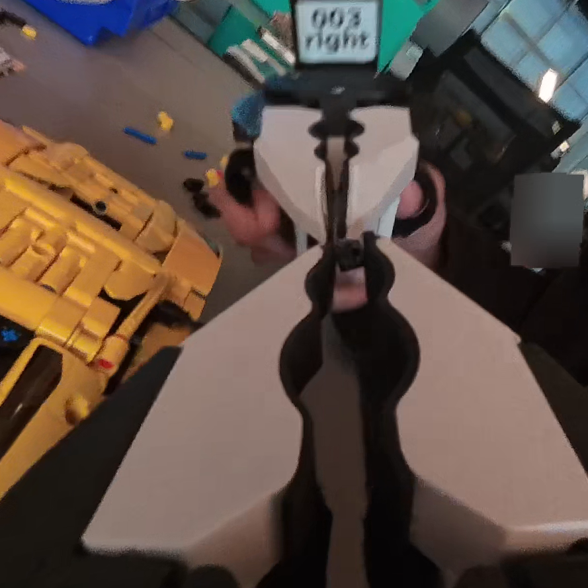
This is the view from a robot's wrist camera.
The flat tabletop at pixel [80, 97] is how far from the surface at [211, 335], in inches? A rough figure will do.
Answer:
approximately 15 inches
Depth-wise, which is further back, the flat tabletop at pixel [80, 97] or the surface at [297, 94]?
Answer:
the flat tabletop at pixel [80, 97]
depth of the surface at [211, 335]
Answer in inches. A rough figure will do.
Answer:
approximately 4 inches
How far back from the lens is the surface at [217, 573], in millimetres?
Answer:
approximately 62 millimetres
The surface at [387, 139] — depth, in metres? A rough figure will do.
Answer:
approximately 0.19 metres
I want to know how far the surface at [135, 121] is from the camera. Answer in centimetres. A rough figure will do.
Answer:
approximately 44 centimetres
